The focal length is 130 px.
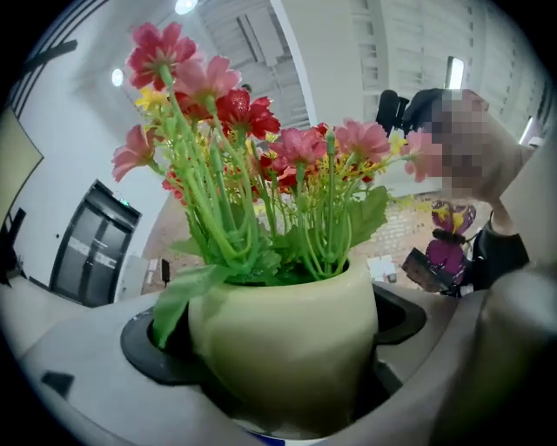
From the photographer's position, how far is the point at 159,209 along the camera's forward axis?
369.5cm

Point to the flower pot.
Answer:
(283, 331)

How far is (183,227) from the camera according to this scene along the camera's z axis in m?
2.70

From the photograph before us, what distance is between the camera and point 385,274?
1141 millimetres

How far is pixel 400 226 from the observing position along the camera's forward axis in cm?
132.7

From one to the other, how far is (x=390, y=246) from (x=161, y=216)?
5676 mm

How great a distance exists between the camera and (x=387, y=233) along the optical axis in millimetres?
1353

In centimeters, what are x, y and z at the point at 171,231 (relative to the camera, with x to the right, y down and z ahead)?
(-283.3, 23.7, 280.6)

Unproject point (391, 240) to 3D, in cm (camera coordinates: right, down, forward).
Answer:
(128.4, 22.3, 129.6)

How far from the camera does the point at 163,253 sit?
249.0cm

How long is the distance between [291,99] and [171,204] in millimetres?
4943

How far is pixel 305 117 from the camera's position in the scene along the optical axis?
130.61 inches

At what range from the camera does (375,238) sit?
1.38 metres
